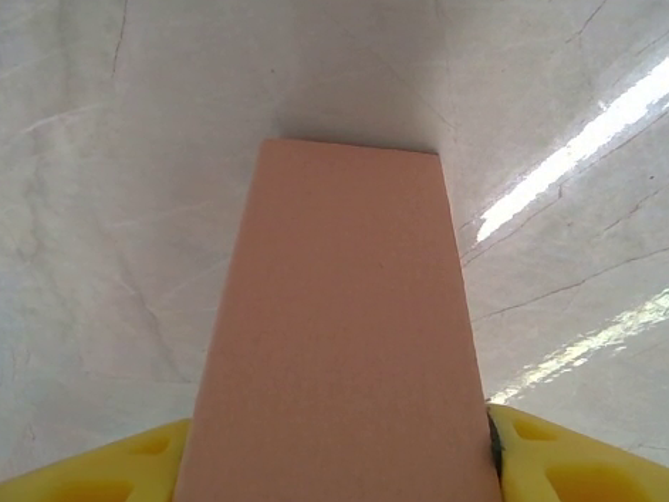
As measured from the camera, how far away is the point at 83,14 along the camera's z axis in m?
0.12

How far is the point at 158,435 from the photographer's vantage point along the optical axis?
0.08 m

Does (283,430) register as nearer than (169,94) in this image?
Yes

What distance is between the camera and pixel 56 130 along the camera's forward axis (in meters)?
0.14

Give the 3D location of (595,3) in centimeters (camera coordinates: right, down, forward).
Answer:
(4.7, -4.5, 9.9)

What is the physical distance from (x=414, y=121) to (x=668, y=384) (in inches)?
4.51

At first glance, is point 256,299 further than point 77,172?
No

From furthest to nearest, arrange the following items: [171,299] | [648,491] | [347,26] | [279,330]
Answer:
[171,299] → [347,26] → [279,330] → [648,491]

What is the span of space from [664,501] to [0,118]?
0.16 m

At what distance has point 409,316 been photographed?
0.09m

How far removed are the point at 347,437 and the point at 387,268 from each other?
0.105 ft

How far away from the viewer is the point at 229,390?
78 millimetres

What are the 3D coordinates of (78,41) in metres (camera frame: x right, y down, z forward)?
(-0.057, -0.046, 0.121)

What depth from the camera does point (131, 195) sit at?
0.15 m

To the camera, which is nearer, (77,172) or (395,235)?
(395,235)

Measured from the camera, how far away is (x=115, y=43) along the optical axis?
119 millimetres

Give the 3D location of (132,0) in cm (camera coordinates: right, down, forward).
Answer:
(-4.2, -5.2, 11.2)

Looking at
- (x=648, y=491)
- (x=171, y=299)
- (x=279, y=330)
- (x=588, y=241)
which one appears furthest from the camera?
(x=171, y=299)

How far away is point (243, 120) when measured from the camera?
0.13m

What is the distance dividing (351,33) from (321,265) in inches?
1.89

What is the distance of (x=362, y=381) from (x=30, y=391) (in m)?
0.21

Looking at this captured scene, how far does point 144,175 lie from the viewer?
5.66 inches

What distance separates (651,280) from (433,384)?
0.09 metres
